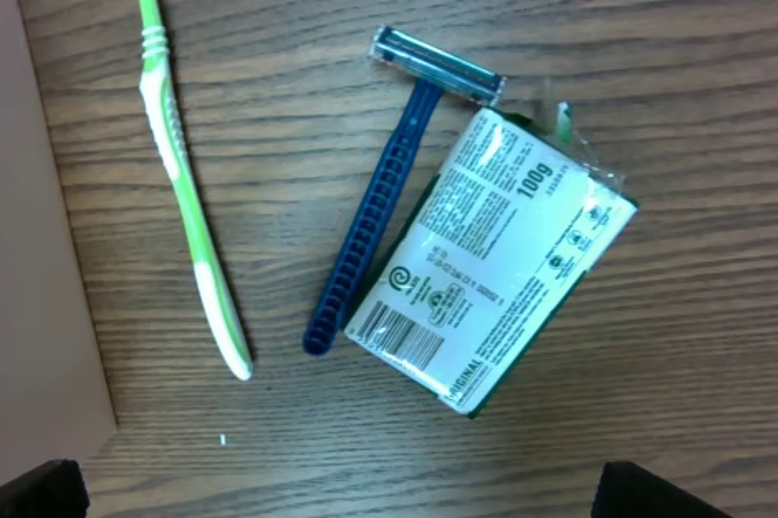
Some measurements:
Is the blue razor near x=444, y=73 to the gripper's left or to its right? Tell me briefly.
I'd say right.
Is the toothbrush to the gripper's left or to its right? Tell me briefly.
I'd say left.
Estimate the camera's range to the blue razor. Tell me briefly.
About 0.167 meters.
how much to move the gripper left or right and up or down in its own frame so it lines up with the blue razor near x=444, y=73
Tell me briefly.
Go 0.035 meters to the right and 0.065 meters up.
